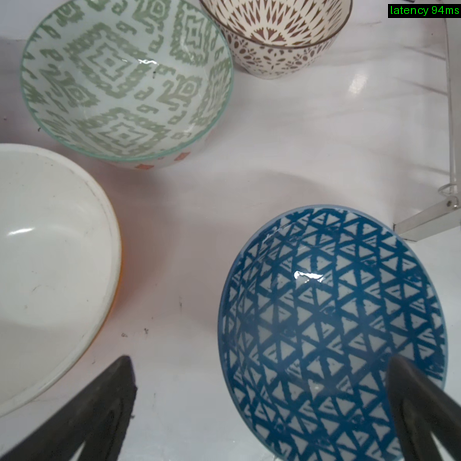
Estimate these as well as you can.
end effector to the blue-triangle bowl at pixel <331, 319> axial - 65 mm
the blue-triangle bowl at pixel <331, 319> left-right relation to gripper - right
